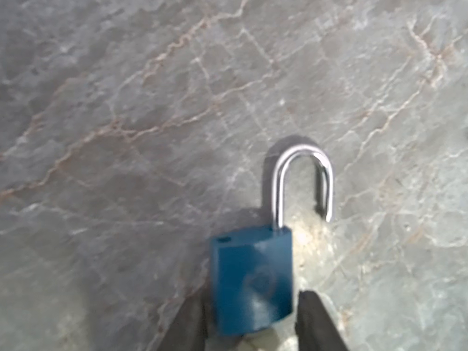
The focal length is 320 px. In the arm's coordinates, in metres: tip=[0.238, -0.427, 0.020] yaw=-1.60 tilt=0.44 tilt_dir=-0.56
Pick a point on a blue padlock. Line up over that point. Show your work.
Blue padlock: pixel (253, 291)
Spot straight below the gripper: (242, 316)
Offset right in the image ≈ 0.003 m
Offset up in the image ≈ 0.008 m
Image right, in the arm's axes = (cos(yaw), sin(yaw)) = (cos(-1.60), sin(-1.60)) = (-0.029, -1.000)
Image up, in the arm's axes = (-sin(yaw), cos(yaw)) = (1.000, -0.029)
Move = offset right * image right + offset up * image up = 0.003 * (-0.029, -1.000) + 0.008 * (1.000, -0.029) = (0.008, -0.003) m
Goal = tip + move = (0.238, -0.427) + (0.008, -0.003) = (0.246, -0.430) m
Distance to move = sqrt(0.008^2 + (-0.003)^2) = 0.009 m
Already lined up (within 0.02 m)? 0.009 < 0.02, so yes
